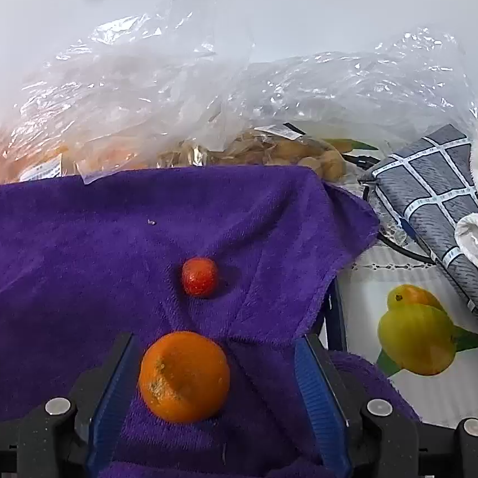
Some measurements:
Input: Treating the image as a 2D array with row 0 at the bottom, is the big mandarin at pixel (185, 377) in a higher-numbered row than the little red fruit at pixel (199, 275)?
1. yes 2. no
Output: 2
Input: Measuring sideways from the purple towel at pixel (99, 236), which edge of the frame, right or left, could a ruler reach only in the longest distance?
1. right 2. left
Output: 1
